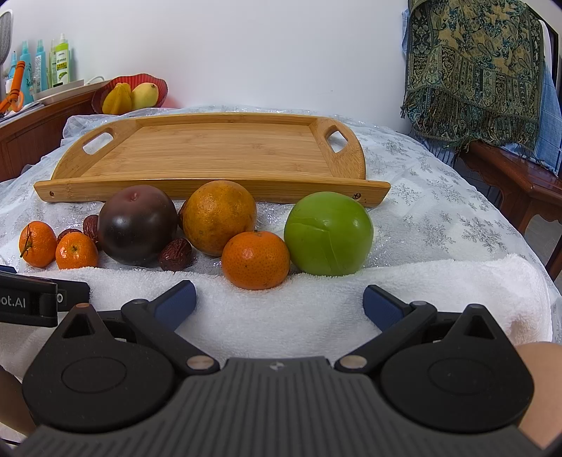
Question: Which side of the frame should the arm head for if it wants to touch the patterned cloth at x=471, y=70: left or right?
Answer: right

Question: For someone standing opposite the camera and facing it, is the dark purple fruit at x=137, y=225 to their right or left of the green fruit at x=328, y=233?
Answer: right

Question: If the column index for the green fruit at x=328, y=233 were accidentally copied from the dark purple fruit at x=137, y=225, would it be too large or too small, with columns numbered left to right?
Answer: too small

